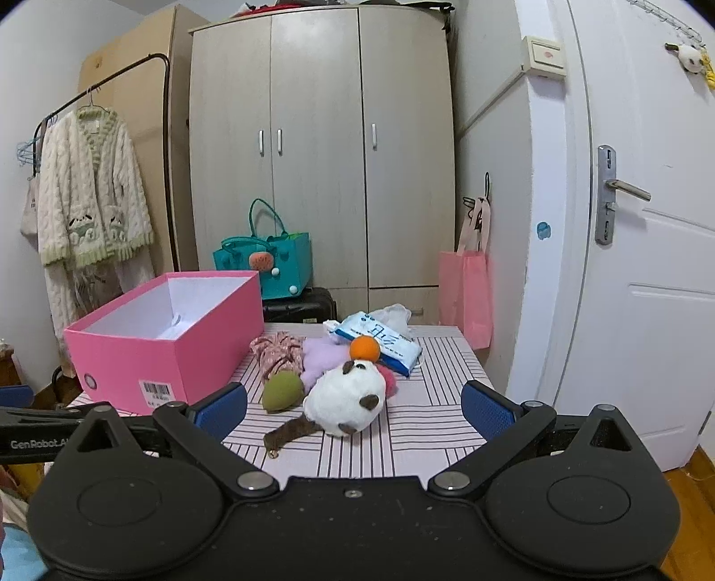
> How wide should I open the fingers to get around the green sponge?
about 5.2 centimeters
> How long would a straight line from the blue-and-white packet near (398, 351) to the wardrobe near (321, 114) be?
about 99.9 centimeters
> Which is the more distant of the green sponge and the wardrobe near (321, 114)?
the wardrobe
